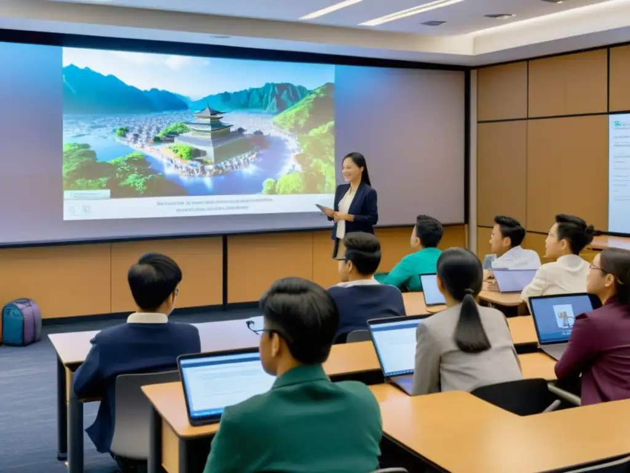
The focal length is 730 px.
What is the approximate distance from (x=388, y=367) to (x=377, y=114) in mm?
5907

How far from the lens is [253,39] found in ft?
22.9

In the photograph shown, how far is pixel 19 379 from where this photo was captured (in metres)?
5.29

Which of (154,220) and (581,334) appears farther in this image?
(154,220)

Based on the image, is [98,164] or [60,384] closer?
[60,384]

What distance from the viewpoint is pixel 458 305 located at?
2.66 m

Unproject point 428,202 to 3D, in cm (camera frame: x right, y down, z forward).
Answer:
(139, -41, 895)

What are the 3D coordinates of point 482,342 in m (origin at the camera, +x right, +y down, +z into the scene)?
(0.59, 0.38, 2.59)

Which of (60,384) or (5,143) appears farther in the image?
(5,143)

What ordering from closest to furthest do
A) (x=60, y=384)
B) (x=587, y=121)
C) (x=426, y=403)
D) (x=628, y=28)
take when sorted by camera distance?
1. (x=426, y=403)
2. (x=60, y=384)
3. (x=628, y=28)
4. (x=587, y=121)

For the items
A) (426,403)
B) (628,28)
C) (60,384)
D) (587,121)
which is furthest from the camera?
(587,121)

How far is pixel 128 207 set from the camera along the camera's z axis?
7.09 metres

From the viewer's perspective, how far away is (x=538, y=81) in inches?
325

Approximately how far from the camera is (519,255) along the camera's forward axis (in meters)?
5.20

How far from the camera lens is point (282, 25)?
7.05 m

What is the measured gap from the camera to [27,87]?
6590 millimetres

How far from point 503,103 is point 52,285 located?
5.49 m

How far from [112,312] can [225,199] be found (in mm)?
1606

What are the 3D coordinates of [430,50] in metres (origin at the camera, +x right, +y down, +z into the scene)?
(1.25, -2.01, 7.92)

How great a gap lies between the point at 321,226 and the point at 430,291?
12.4 ft

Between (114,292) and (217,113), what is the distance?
6.85ft

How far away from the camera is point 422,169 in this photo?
29.1ft

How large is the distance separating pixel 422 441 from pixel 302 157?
6098mm
